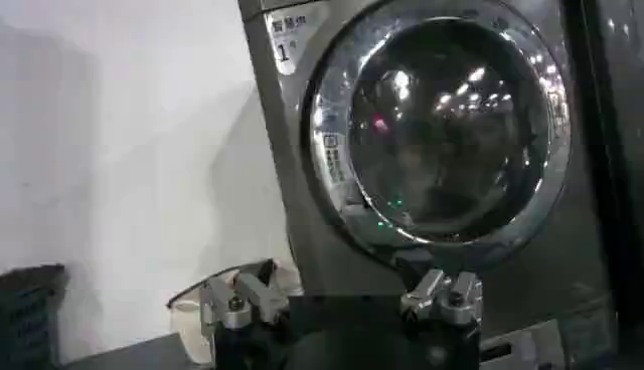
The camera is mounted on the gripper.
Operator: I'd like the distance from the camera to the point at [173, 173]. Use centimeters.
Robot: 117.2
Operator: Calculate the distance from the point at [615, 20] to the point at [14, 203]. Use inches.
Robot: 70.5
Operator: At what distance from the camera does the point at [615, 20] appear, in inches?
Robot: 27.4
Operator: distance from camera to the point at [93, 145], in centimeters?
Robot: 115.5
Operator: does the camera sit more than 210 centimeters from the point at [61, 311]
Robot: No
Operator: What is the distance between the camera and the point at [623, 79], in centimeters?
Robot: 70.7
